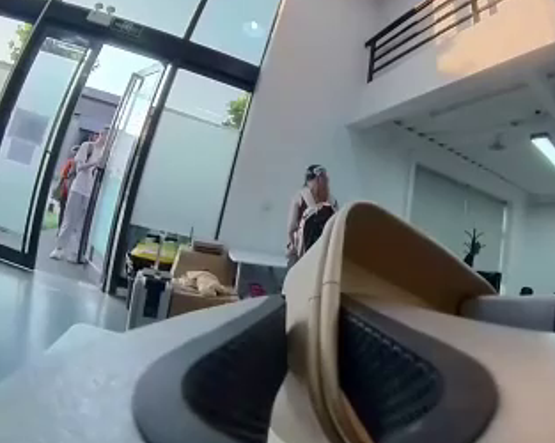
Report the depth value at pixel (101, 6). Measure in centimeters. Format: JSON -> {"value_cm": 198.3}
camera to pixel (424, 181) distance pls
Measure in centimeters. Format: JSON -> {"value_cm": 354.0}
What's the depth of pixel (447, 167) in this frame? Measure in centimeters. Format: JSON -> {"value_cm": 359.5}
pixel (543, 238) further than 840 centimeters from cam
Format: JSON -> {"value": false}
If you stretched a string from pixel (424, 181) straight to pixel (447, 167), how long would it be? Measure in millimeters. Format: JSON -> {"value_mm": 531}
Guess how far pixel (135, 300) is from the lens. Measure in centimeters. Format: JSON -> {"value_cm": 156.8}
